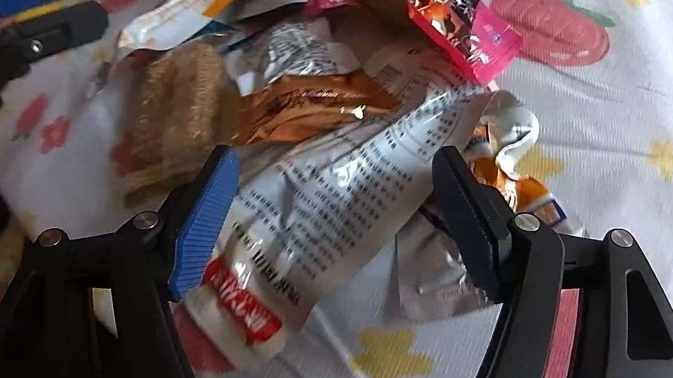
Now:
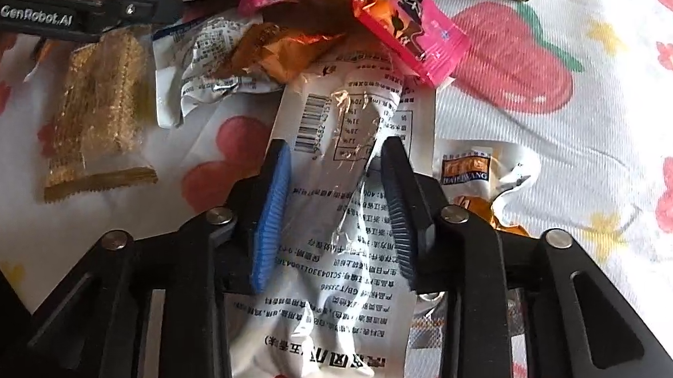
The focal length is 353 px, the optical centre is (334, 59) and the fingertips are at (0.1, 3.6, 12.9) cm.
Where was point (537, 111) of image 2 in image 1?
[582, 64]
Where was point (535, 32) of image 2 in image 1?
[567, 0]
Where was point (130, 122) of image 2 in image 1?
[211, 120]
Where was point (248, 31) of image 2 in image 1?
[317, 30]
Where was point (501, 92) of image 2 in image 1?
[548, 53]
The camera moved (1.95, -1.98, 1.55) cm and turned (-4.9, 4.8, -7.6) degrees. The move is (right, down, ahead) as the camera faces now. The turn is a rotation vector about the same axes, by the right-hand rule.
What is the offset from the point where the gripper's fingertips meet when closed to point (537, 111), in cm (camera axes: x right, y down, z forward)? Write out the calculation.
Match in image 1: (582, 64)
Lens distortion: significant, but it mostly cancels in the depth
Corrected for the turn = (582, 64) rotated by (4.9, -4.8, 7.6) degrees = (539, 64)
Shift in y = 64 − 111 = -47 px
Pixels from centre = 64 − 59 = 5 px
Depth = (focal length × move down − pixels from centre × move ahead) / shift = (353 × (-1.98) − 5 × 1.55) / (-47) = (-698.94 − 7.75) / (-47) = -706.69 / (-47) = 15.0 cm
Right of the camera ≈ 9.8 cm
Down from the camera ≈ 2.6 cm
Offset = (right, down, depth) − fingertips = (9.8, 2.6, 15.0) − (0.1, 3.6, 12.9) = (9.7, -1.0, 2.1) cm
Between the fingers? no
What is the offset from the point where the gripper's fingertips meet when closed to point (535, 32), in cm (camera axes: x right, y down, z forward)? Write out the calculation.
Match in image 1: (567, 0)
Lens distortion: too large to triangulate
Depth by eye ≈ 17.7 cm
Right of the camera ≈ 11.5 cm
Down from the camera ≈ -1.5 cm
Offset = (right, down, depth) − fingertips = (11.5, -1.5, 17.7) − (0.1, 3.6, 12.9) = (11.4, -5.1, 4.8) cm
Between the fingers? no
